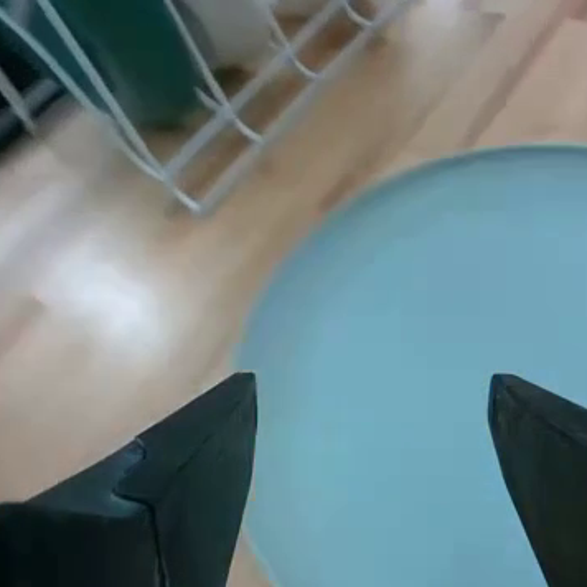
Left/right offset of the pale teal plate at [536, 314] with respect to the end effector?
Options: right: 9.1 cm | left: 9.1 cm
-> right: 9.1 cm
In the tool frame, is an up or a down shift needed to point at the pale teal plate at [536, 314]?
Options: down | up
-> down
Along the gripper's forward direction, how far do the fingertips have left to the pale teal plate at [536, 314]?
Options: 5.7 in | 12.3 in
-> 5.7 in
